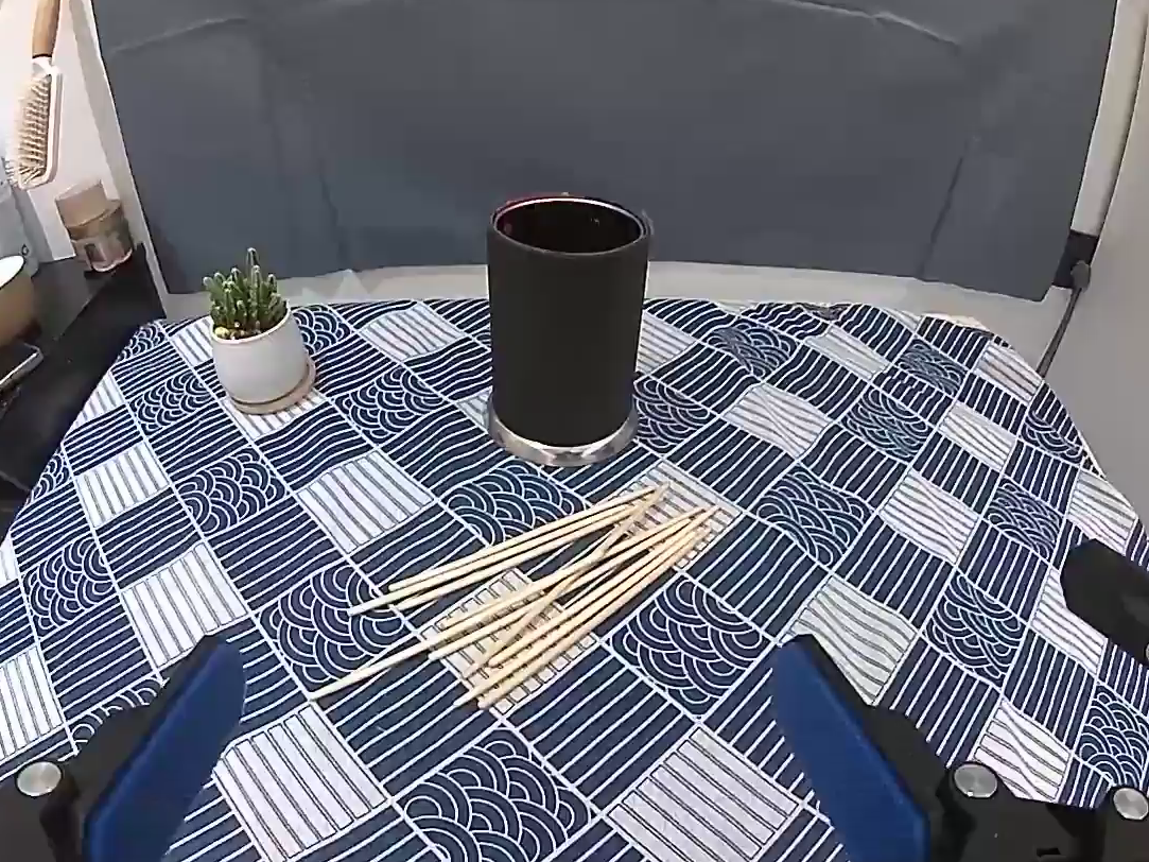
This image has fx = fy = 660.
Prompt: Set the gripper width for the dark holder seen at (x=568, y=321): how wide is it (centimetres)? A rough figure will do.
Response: 10cm

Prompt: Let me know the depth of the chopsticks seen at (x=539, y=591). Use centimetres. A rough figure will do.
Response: 38cm

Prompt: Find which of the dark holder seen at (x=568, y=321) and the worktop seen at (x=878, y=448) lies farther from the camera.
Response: the worktop

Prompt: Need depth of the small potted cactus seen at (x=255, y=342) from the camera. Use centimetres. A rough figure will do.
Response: 47cm

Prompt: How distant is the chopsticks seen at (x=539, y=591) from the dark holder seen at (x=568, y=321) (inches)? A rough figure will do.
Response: 7in

